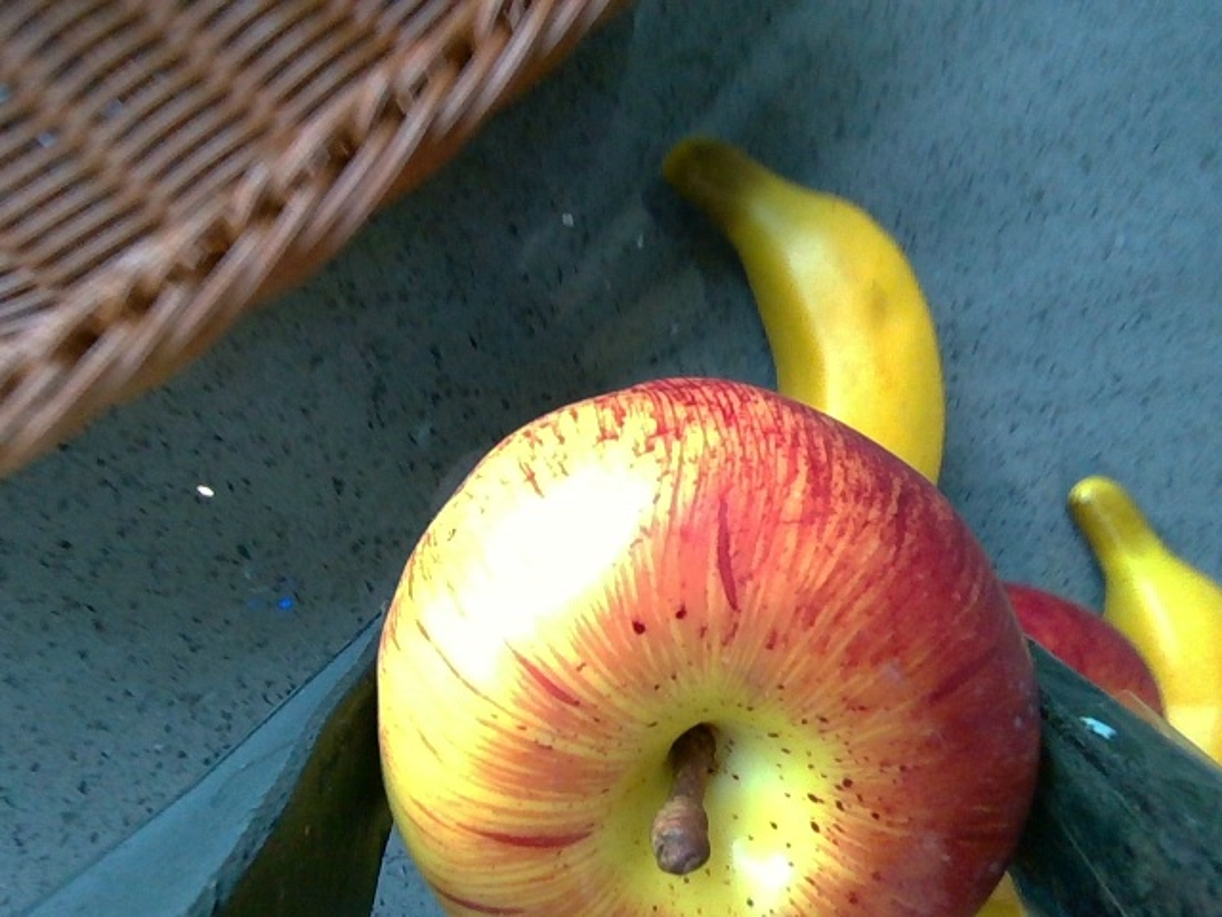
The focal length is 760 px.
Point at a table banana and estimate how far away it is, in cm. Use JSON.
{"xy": [846, 316], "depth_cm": 18.5}
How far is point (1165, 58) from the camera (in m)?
0.246
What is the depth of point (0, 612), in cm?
17.5
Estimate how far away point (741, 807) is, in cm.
7.4
